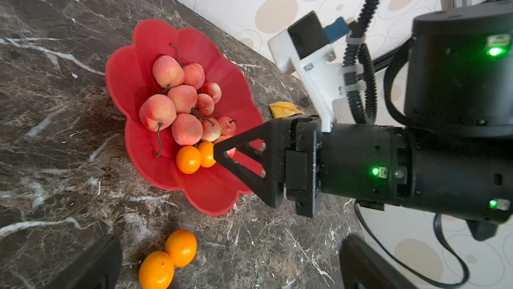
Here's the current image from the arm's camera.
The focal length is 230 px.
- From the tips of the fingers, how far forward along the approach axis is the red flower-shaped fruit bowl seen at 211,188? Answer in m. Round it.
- 0.16 m
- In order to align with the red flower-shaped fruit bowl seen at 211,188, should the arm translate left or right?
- left
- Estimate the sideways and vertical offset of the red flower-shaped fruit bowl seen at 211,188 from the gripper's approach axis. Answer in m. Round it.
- 0.02 m left, then 0.12 m down
